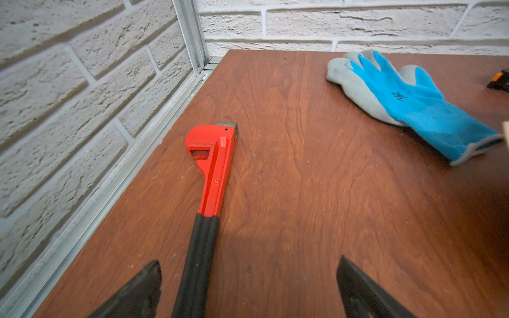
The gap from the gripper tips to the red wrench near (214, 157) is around 0.125 metres.
